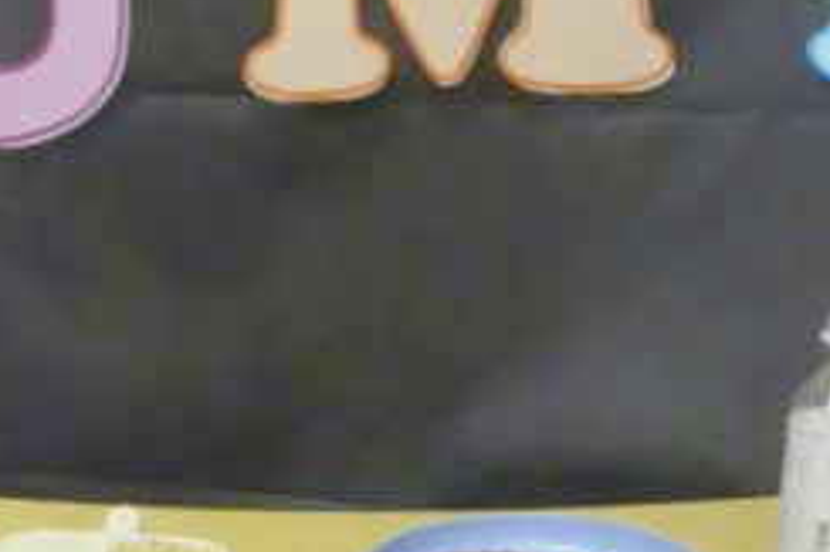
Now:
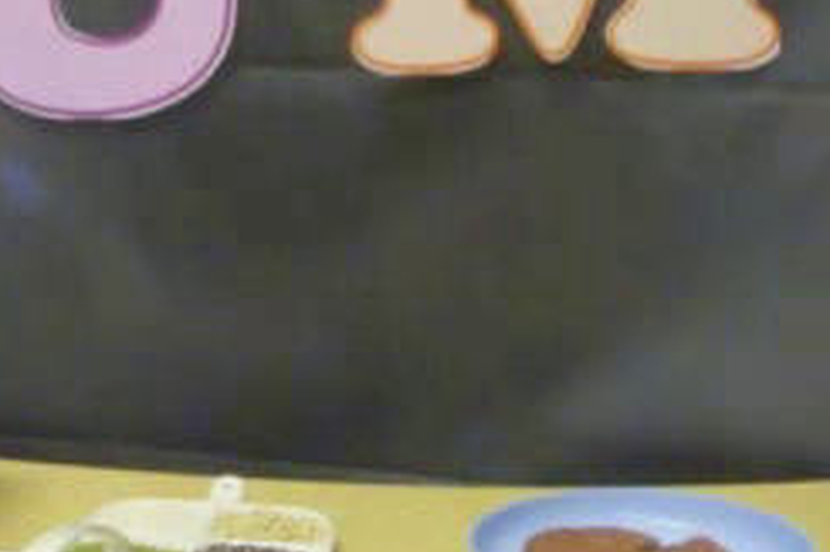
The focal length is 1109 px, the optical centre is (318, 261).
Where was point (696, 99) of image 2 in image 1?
[591, 122]
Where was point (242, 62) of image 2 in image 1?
[135, 89]
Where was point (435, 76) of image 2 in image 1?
[327, 102]
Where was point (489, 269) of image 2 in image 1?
[382, 293]
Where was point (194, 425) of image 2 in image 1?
[93, 452]
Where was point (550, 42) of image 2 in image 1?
[442, 67]
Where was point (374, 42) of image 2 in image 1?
[266, 68]
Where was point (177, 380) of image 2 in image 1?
[73, 408]
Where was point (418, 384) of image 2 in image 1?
[313, 409]
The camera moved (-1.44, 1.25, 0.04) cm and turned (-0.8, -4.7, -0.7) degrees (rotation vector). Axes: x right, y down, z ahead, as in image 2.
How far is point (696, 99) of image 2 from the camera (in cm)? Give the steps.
Match in image 1: (591, 122)
Lens distortion: too large to triangulate
Estimated depth ≈ 91.6 cm
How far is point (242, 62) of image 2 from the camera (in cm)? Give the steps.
Match in image 1: (135, 89)
Lens distortion: too large to triangulate
Estimated depth ≈ 95.5 cm
